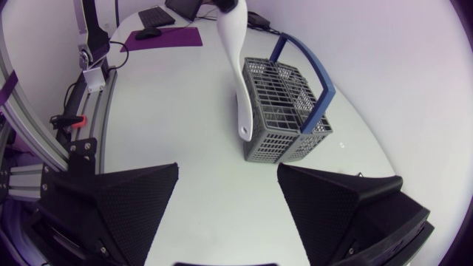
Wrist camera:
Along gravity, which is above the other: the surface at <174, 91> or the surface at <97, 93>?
The surface at <97, 93>
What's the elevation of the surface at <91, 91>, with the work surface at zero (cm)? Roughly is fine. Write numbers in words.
Four centimetres
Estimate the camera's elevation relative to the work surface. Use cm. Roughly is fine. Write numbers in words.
Thirty centimetres
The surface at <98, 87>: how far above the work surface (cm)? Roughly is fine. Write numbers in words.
Four centimetres
